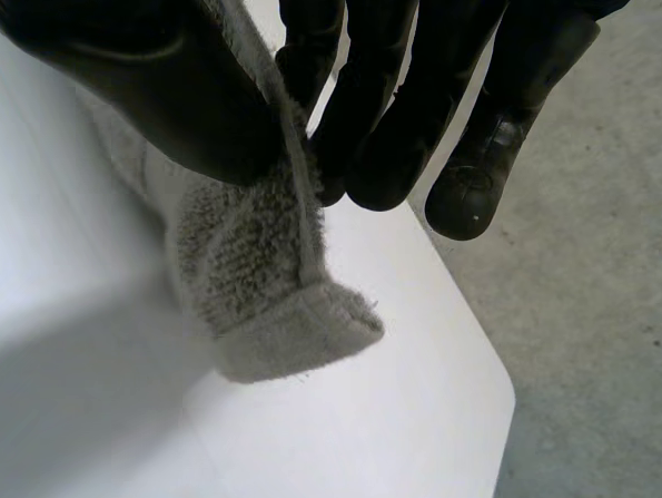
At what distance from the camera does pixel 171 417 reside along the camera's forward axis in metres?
0.27

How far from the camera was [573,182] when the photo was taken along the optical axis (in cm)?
62.0

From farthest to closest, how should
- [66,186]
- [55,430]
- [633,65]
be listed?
[633,65] > [66,186] > [55,430]

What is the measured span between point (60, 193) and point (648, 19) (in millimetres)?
666

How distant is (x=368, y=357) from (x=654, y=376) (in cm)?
46.5

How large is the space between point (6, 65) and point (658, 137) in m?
0.70

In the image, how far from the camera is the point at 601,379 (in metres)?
0.66

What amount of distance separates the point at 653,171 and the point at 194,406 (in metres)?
0.62

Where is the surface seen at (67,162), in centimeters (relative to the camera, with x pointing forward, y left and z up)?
(29.8, 18.3, 6.0)

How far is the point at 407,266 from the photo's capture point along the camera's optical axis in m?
0.62

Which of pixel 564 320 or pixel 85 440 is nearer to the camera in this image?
pixel 85 440

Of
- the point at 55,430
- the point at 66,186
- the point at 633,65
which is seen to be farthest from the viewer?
the point at 633,65

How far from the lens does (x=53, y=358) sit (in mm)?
236

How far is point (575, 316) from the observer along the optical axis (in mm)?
661

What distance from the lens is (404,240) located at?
0.66m

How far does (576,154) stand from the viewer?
0.61 metres

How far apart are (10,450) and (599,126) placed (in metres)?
0.69

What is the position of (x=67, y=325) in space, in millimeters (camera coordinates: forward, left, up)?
(249, 152, -44)

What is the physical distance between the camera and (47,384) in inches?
8.98

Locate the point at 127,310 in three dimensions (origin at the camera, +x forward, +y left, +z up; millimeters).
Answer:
(280, 132, -40)

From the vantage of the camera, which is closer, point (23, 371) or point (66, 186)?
point (23, 371)

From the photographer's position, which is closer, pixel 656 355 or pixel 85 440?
pixel 85 440

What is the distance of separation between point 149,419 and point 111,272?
97 mm
